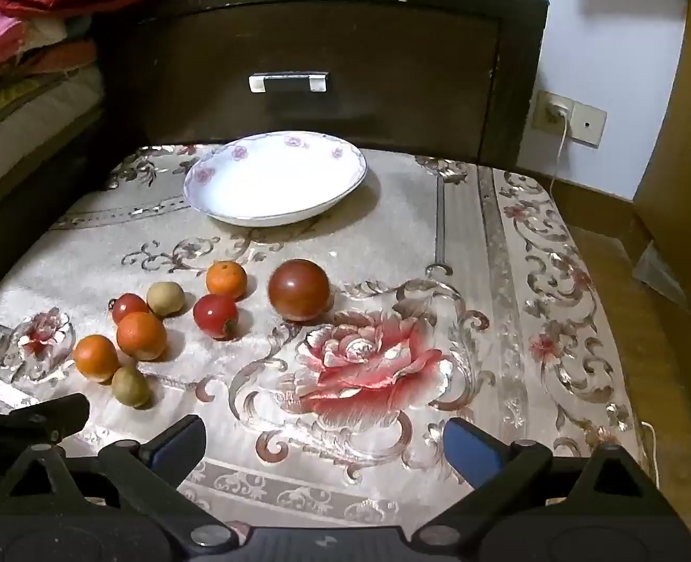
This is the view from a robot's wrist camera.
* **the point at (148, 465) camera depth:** 7.6 cm
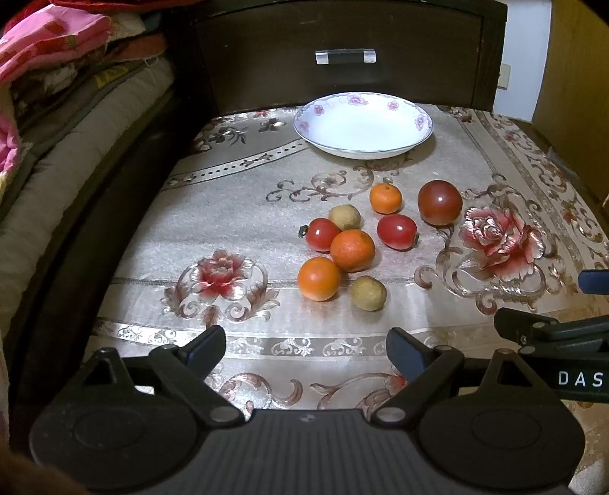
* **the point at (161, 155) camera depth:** 34.8 cm
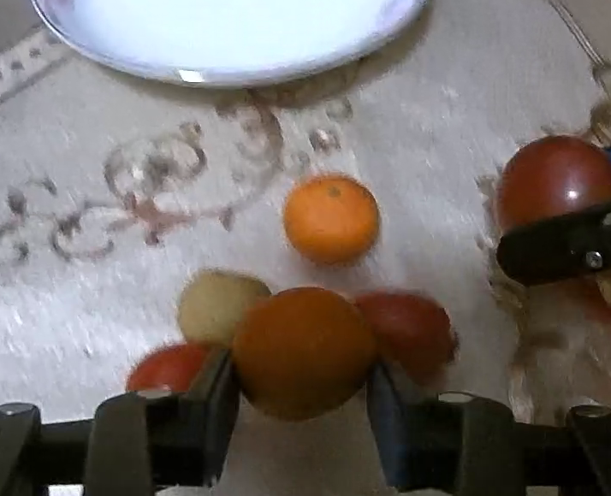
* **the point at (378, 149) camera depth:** 24.2 cm
